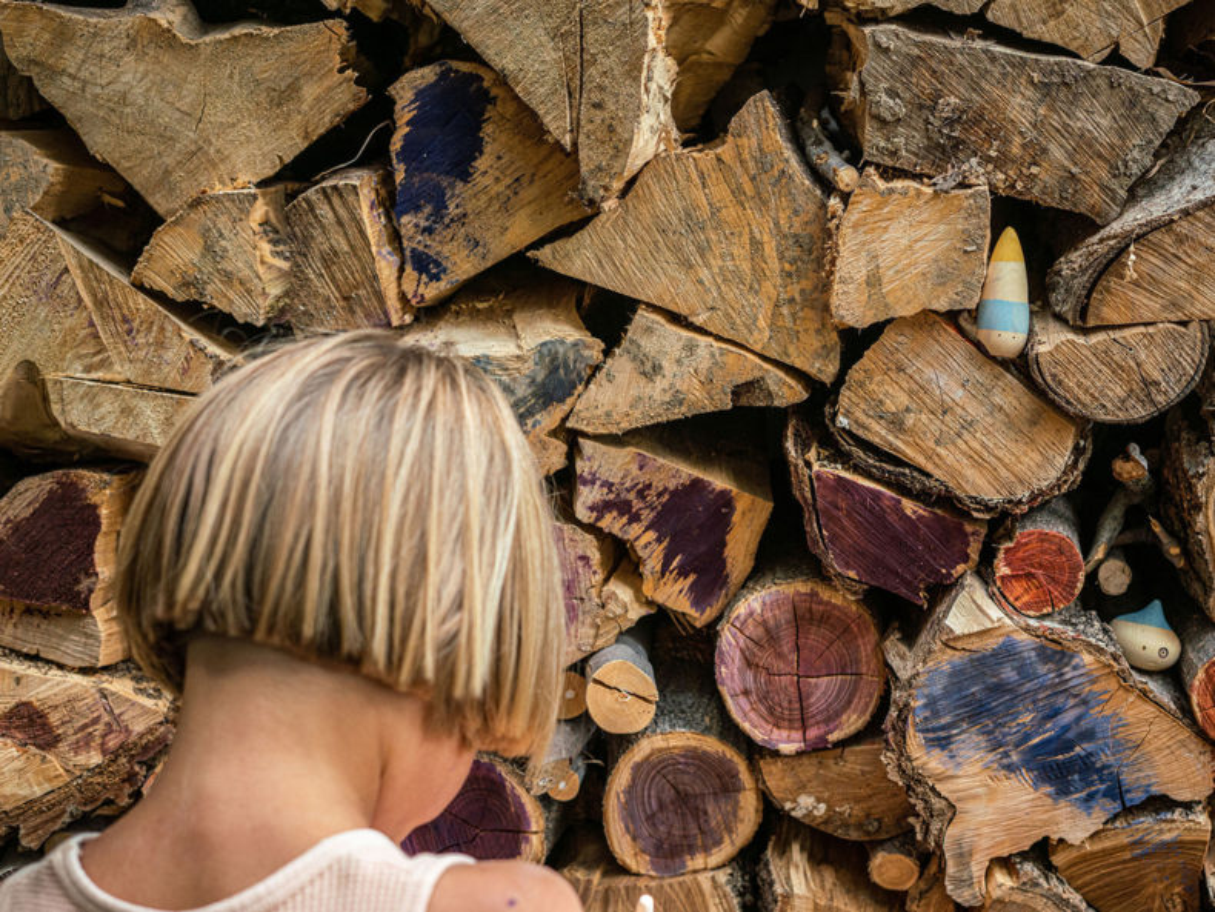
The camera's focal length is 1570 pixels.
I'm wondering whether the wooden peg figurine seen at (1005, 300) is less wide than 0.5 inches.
nope
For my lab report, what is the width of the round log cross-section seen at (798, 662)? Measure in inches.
Somewhere near 4 inches.
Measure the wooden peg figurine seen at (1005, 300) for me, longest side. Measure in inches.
Around 3 inches long.
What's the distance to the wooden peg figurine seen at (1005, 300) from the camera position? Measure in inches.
It's roughly 33 inches from the lens.
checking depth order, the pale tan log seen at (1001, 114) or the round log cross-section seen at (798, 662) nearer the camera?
The pale tan log.
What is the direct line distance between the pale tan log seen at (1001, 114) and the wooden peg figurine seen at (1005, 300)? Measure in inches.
I'd say 4 inches.
